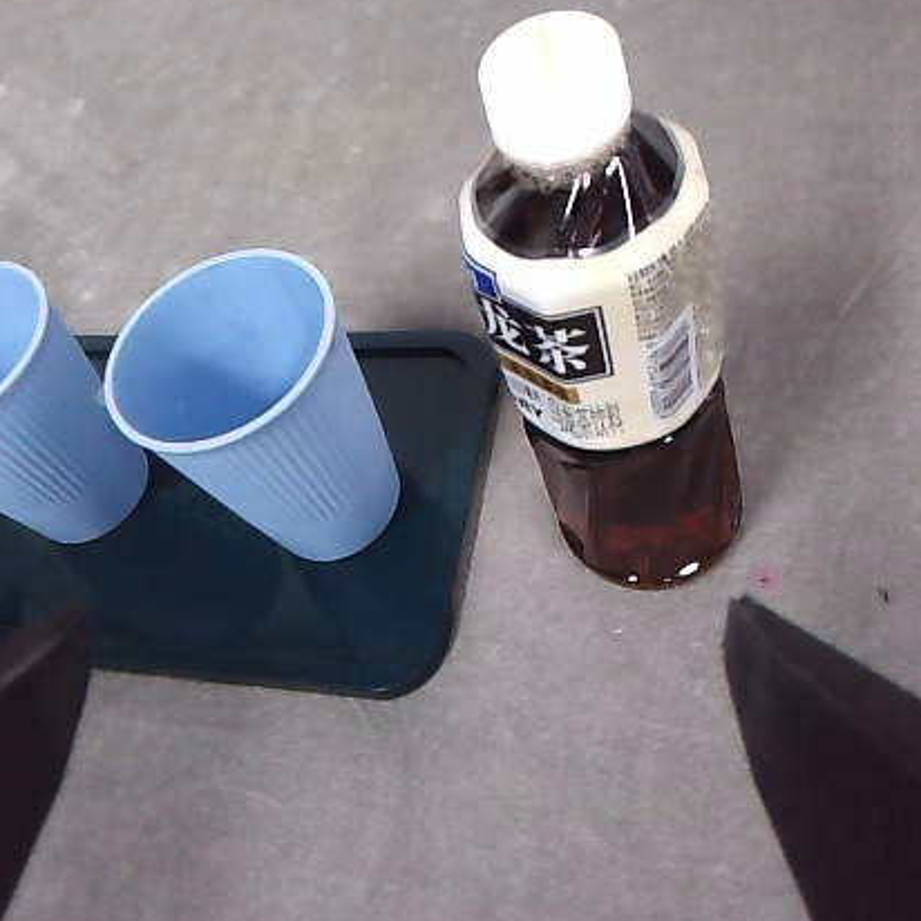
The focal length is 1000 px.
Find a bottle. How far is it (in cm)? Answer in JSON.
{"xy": [584, 229], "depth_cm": 22.4}
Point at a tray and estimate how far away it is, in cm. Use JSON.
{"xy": [188, 591], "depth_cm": 40.7}
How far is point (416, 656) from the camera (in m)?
0.362
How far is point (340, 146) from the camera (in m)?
0.544
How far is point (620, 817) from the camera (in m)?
0.318
